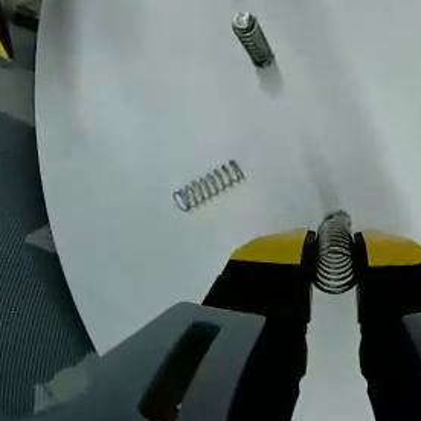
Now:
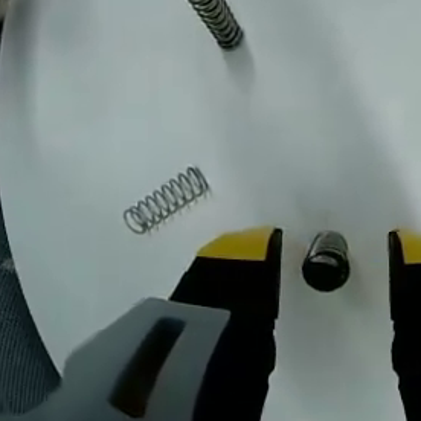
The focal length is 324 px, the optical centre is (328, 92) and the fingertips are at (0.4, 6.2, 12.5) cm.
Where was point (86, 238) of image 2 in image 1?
[134, 216]
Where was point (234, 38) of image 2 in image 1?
[266, 59]
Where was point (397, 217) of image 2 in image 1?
[392, 208]
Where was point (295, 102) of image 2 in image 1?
[314, 112]
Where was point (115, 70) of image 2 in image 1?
[160, 74]
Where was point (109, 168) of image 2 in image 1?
[157, 157]
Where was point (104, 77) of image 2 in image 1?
[150, 78]
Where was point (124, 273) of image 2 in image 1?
[170, 249]
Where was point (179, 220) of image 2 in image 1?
[219, 201]
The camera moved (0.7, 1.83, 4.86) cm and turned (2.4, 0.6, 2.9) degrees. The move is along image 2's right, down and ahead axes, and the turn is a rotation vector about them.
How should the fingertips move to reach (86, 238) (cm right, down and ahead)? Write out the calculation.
Match in image 1: (134, 216)
Lens distortion: too large to triangulate
Depth by eye ≈ 14.5 cm
Right of the camera ≈ -15.2 cm
Down from the camera ≈ 9.2 cm
From the fingertips = (right, down, depth) − fingertips = (-15.2, 9.2, 14.5) − (0.4, 6.2, 12.5) = (-15.6, 3.0, 2.0) cm
Between the fingers? no
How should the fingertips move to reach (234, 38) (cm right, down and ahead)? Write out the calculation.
Match in image 1: (266, 59)
Lens distortion: small
Corrected for the turn = (266, 59) rotated by (-2.4, -0.6, -2.9) degrees = (261, 76)
Disparity in y = 76 − 38 = 38 px
Pixels from centre = 76 − 92 = -16 px
Depth = (focal length × move down − pixels from centre × move ahead) ÷ disparity = (324 × 1.83 − (-16) × 4.86) ÷ 38 = (592.92 − (-77.76)) ÷ 38 = 670.68 ÷ 38 = 17.6 cm
Right of the camera ≈ -5.4 cm
Down from the camera ≈ -3.1 cm
From the fingertips = (right, down, depth) − fingertips = (-5.4, -3.1, 17.6) − (0.4, 6.2, 12.5) = (-5.8, -9.3, 5.1) cm
Between the fingers? no
